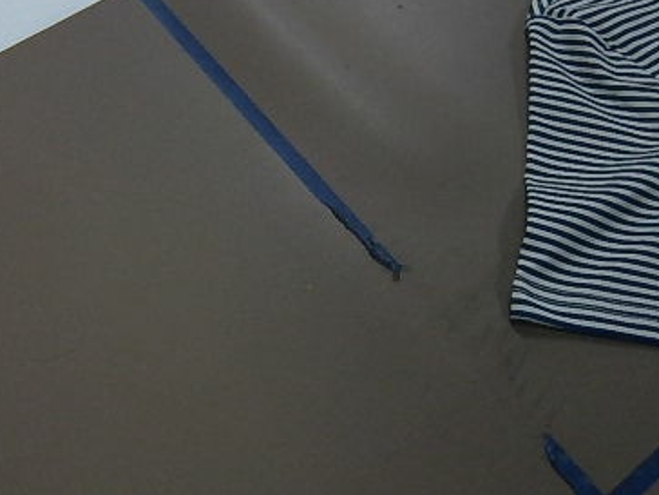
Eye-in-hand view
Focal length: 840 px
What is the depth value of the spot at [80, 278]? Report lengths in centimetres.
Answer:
It's 43.3 centimetres away.
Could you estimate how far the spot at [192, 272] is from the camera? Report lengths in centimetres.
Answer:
Depth: 43.7 centimetres.
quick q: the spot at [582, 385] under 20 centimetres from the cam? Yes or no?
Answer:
No
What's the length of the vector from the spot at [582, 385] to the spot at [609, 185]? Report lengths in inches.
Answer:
About 4.5 inches.
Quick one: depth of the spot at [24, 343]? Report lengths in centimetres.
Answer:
Approximately 41.6 centimetres.
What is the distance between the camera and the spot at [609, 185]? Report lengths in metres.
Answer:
Maybe 0.465 metres.
